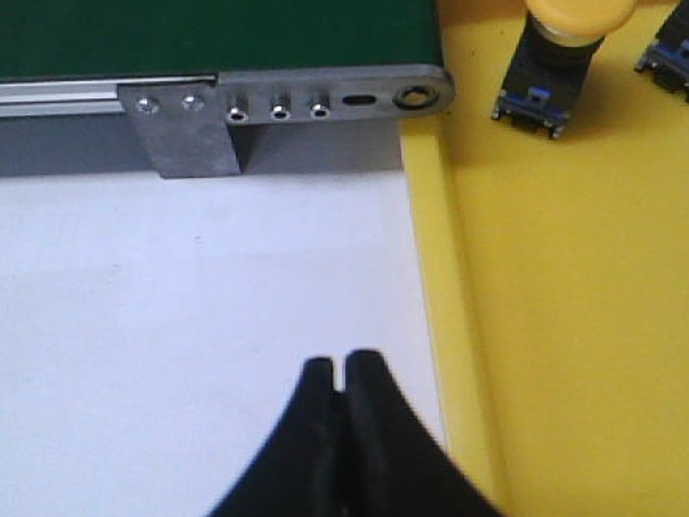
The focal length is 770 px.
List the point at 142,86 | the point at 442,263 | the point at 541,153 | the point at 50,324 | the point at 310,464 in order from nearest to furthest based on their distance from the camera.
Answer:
the point at 310,464 < the point at 142,86 < the point at 442,263 < the point at 50,324 < the point at 541,153

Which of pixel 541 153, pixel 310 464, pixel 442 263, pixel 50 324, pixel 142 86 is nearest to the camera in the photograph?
pixel 310 464

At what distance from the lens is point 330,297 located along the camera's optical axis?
0.989 feet

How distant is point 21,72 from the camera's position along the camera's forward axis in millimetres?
252

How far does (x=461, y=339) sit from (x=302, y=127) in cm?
11.9

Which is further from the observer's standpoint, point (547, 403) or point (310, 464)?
point (547, 403)

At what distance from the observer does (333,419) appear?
0.308 ft

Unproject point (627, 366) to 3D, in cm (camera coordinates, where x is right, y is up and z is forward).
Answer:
(10.5, -4.0, 29.1)

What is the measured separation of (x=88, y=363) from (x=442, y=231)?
0.141m

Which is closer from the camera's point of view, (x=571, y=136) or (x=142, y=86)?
(x=142, y=86)

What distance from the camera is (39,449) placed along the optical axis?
11.12 inches

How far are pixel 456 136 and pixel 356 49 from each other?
8.2cm

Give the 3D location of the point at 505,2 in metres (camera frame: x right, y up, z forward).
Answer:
(0.071, 0.113, 0.334)

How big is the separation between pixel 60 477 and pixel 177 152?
0.124 metres

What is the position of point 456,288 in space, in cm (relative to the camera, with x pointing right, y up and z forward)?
(3.9, -1.0, 27.1)

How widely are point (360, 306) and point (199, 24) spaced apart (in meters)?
0.121

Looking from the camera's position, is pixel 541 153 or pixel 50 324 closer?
pixel 50 324

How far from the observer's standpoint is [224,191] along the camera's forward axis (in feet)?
1.039

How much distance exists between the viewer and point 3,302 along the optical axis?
30.0 centimetres

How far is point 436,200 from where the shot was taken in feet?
0.924

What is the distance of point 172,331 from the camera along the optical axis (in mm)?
297

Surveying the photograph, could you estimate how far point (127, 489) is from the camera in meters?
0.278

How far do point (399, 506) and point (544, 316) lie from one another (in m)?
0.232
